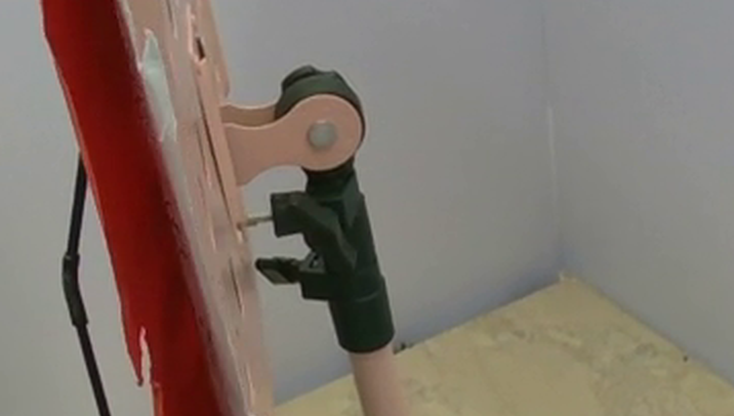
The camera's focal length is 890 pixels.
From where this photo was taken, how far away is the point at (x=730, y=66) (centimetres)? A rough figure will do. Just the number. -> 78
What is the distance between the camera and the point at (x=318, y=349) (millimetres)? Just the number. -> 1014
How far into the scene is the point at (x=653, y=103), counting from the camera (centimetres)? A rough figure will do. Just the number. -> 88
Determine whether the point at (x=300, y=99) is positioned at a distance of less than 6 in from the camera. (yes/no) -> no
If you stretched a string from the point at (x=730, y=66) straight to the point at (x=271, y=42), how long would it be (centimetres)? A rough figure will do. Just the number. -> 39
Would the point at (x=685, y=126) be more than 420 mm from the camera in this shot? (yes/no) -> yes
